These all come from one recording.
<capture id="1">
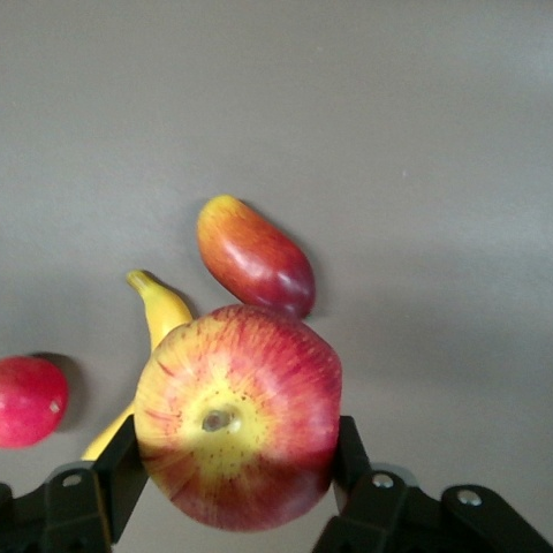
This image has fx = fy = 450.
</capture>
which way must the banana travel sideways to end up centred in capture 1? Right
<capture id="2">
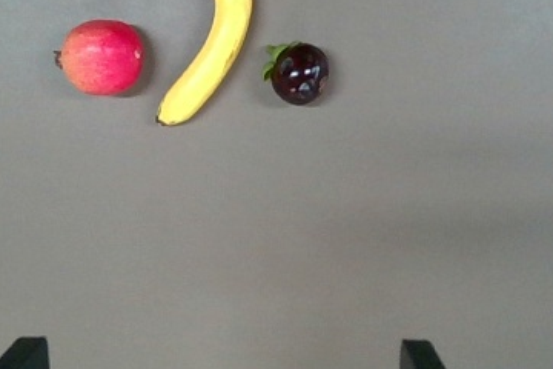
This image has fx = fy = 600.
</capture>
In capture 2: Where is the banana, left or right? Left
